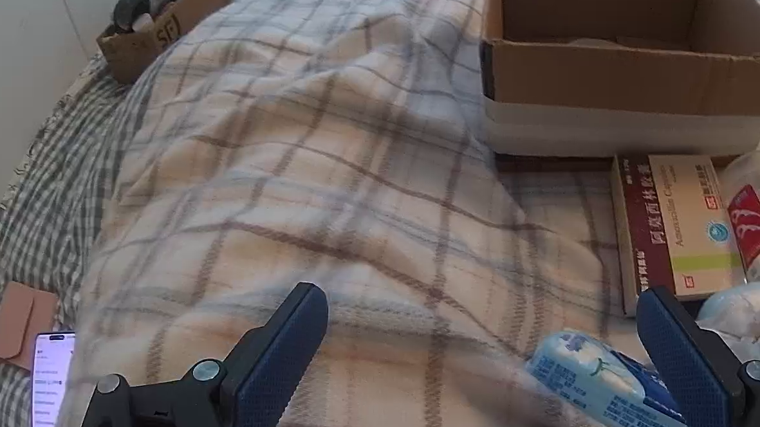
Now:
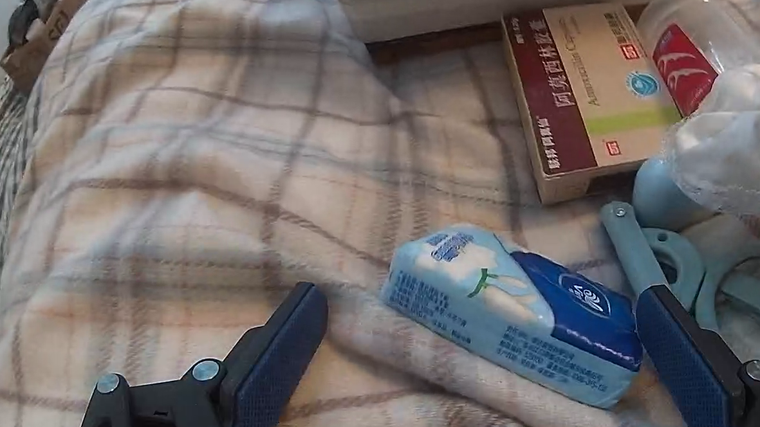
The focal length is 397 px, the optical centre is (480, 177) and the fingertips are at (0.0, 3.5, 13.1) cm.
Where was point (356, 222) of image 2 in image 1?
[493, 311]
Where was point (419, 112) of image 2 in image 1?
[539, 226]
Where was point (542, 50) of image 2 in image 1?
[645, 192]
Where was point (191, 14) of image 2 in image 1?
[341, 84]
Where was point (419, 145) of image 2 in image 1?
[537, 254]
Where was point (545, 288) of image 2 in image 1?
[637, 373]
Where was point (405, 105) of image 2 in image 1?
[528, 218]
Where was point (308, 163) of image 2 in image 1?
[456, 256]
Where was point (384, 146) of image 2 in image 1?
[508, 249]
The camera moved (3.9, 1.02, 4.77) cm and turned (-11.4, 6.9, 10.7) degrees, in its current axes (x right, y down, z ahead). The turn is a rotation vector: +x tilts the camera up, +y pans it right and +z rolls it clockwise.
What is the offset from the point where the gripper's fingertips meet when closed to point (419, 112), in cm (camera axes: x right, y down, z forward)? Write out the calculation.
In image 1: (539, 226)
Lens distortion: small
With the camera's turn undone = (539, 226) rotated by (11.4, -6.9, -10.7) degrees = (491, 140)
Disparity in x = 491 − 419 = 72 px
Pixels from centre = 491 − 480 = 11 px
Depth = (focal length × move right − pixels from centre × move ahead) ÷ disparity = (397 × 3.9 − 11 × 4.77) ÷ 72 = (1548.3 − 52.47) ÷ 72 = 1495.83 ÷ 72 = 20.8 cm
Right of the camera = (x − centre x) × depth ÷ focal length = (419 − 480) × 20.8 ÷ 397 = -3.2 cm
Down from the camera = (y − centre y) × depth ÷ focal length = (112 − 177) × 20.8 ÷ 397 = -3.4 cm
From the fingertips = (right, down, depth) − fingertips = (-3.2, -3.4, 20.8) − (0.0, 3.5, 13.1) = (-3.2, -6.9, 7.7) cm
Between the fingers? no
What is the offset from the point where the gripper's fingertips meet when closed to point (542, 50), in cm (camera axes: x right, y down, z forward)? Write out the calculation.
In image 1: (645, 192)
Lens distortion: too large to triangulate
Depth ≈ 19.2 cm
Right of the camera ≈ 3.1 cm
Down from the camera ≈ -6.4 cm
From the fingertips = (right, down, depth) − fingertips = (3.1, -6.4, 19.2) − (0.0, 3.5, 13.1) = (3.1, -9.9, 6.1) cm
Between the fingers? no
